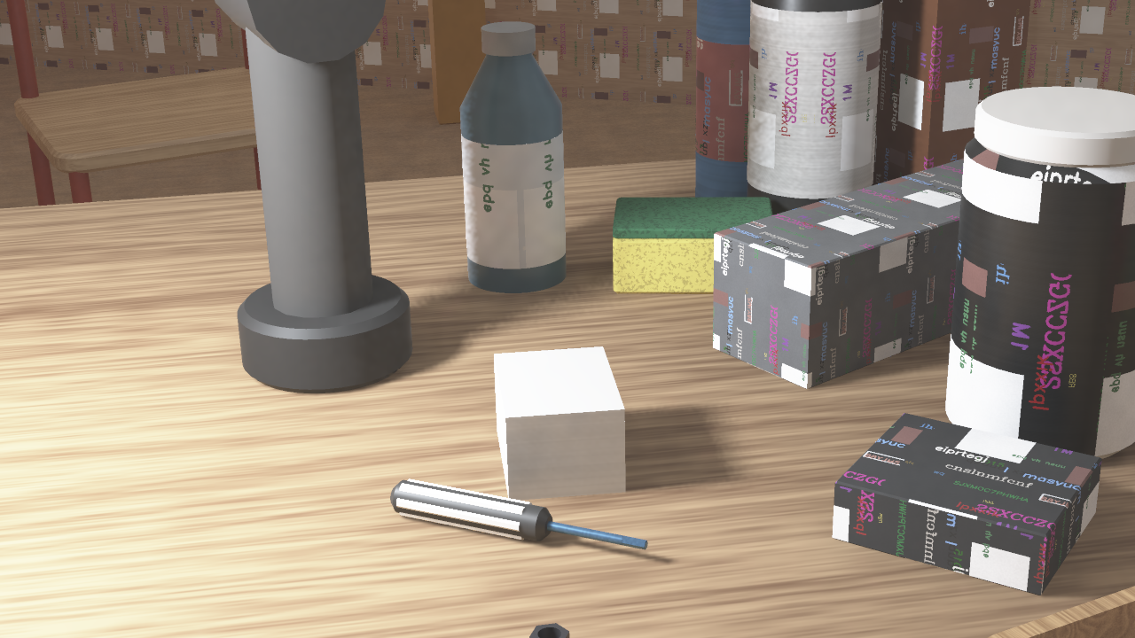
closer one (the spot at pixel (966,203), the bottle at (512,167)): the spot at pixel (966,203)
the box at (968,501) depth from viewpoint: 62 cm
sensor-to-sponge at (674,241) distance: 89 cm
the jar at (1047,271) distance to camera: 67 cm
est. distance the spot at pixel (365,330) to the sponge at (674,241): 20 cm
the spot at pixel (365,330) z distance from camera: 78 cm
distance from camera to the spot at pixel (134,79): 469 cm
